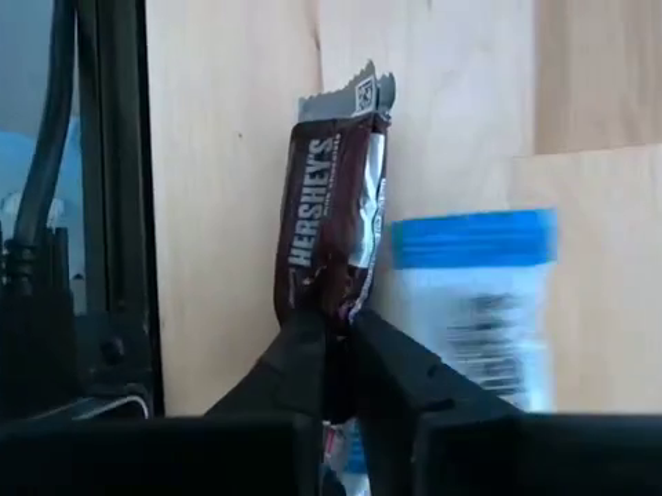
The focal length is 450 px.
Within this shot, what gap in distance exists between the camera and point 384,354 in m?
0.08

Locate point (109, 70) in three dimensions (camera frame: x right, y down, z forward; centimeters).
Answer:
(-6.2, -5.0, 12.1)

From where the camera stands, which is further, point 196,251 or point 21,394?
point 196,251

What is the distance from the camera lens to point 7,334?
0.08m

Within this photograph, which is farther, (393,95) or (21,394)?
(393,95)

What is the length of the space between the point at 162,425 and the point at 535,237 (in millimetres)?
85

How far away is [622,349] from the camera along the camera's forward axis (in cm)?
10.5

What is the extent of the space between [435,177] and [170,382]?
0.09 metres

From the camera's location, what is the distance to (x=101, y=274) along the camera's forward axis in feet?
0.38

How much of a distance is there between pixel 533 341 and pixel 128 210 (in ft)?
0.34

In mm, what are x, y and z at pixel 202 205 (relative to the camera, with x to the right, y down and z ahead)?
(-34, -11, 117)

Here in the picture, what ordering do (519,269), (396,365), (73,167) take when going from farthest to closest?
(73,167) > (519,269) > (396,365)

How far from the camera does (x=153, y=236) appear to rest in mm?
120

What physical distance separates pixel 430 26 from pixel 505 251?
5.9cm

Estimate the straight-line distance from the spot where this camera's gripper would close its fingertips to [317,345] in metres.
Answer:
0.03

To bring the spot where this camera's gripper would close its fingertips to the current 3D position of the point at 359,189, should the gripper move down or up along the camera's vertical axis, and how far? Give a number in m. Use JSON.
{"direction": "up", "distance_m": 0.031}

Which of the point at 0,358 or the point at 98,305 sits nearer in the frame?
the point at 0,358

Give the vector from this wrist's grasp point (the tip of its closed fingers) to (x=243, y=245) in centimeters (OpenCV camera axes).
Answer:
(-2.6, -1.9, 0.6)

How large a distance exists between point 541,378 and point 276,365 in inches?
2.24

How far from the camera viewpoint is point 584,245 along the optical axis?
0.11 m

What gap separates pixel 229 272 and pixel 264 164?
0.03 meters

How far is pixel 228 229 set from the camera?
11.6 centimetres

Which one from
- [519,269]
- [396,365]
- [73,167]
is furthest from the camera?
[73,167]

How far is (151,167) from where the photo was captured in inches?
4.69

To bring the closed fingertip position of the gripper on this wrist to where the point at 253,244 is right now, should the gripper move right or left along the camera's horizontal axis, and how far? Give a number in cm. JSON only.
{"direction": "left", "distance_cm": 2.3}

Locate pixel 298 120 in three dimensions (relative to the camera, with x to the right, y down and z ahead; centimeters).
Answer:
(-0.8, -3.2, 11.2)

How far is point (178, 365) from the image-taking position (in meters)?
0.12
